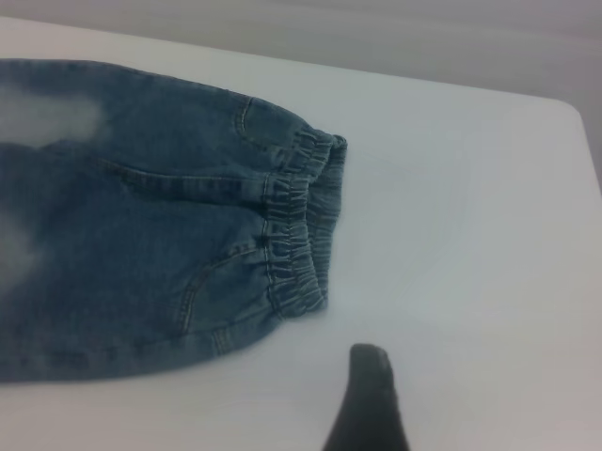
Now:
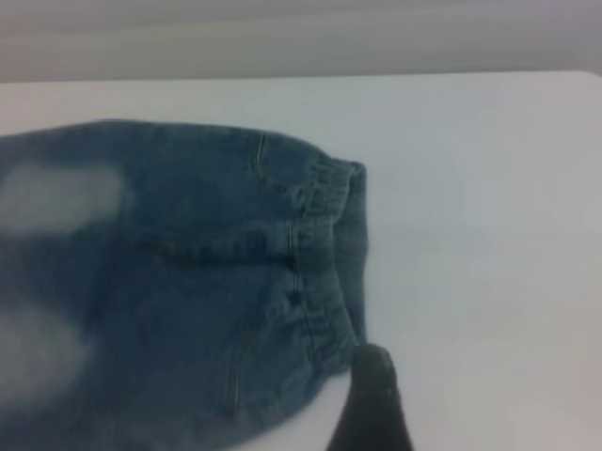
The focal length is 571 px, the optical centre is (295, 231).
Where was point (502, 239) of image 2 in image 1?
[469, 224]
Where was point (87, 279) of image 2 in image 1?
[48, 192]
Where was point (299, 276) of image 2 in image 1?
[269, 222]
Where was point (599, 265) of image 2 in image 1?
[557, 260]
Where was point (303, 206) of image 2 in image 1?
[281, 164]
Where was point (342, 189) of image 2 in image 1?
[322, 155]
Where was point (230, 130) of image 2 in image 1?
[218, 90]
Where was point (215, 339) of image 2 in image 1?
[174, 267]
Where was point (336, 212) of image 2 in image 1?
[313, 174]
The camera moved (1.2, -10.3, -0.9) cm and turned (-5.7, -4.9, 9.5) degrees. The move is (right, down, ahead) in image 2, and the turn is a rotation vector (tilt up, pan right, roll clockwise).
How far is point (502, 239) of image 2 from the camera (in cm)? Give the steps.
Same point in image 1: (469, 224)
Lens distortion: small
Corrected for the turn = (469, 224) rotated by (5.7, 4.9, -9.5) degrees = (517, 132)
Parallax in y = 132 - 239 = -107 px
Pixels from centre = 132 - 231 = -99 px
Depth = (focal length * move down - pixels from centre * move ahead) / parallax = (571 * (-10.3) - (-99) * (-0.9)) / (-107) = (-5881.3 - 89.1) / (-107) = -5970.4 / (-107) = 55.8 cm
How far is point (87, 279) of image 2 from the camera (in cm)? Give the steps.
Same point in image 1: (48, 192)
Lens distortion: small
Corrected for the turn = (48, 192) rotated by (5.7, 4.9, -9.5) degrees = (95, 173)
Parallax in y = 173 - 279 = -106 px
Pixels from centre = 173 - 231 = -58 px
Depth = (focal length * move down - pixels from centre * move ahead) / parallax = (571 * (-10.3) - (-58) * (-0.9)) / (-106) = (-5881.3 - 52.2) / (-106) = -5933.5 / (-106) = 56.0 cm
